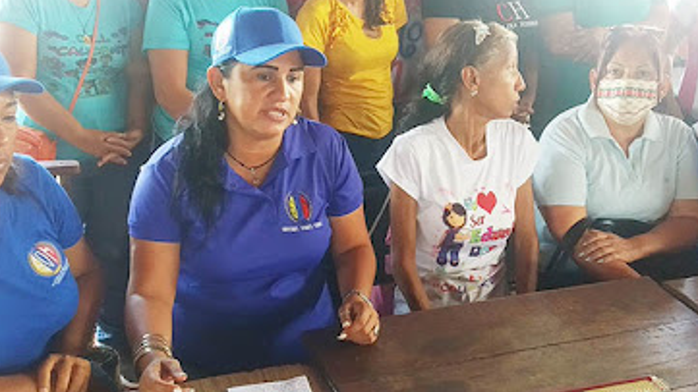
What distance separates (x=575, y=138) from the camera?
105 inches

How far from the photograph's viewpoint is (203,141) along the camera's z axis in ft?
6.76

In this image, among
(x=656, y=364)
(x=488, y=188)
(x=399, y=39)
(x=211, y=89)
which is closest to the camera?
(x=656, y=364)

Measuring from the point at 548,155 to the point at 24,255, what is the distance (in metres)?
1.59

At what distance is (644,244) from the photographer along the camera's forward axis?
8.35 ft

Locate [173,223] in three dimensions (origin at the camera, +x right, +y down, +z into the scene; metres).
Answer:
(-0.42, 0.06, 2.03)

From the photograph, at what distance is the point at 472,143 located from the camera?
253 centimetres

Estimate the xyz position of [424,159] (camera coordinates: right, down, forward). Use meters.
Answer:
(0.22, -0.11, 2.48)

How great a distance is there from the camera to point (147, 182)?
204cm

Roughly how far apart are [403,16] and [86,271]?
167cm

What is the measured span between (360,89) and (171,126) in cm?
69

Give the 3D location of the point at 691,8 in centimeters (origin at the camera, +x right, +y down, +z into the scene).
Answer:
(138, -76, 329)

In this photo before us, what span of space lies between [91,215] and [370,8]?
121 centimetres

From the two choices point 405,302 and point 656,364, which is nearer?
point 656,364

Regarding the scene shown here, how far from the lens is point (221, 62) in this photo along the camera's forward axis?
2031 mm

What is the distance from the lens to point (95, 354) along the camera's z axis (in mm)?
2059

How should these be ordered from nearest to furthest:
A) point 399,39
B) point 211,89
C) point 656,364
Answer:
point 656,364, point 211,89, point 399,39

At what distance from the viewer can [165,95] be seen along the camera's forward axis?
2869 millimetres

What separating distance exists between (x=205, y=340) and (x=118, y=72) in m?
1.18

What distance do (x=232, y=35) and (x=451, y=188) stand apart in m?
0.82

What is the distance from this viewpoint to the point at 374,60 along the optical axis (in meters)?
3.08

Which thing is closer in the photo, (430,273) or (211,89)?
(211,89)

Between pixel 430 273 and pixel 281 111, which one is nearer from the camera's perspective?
pixel 281 111
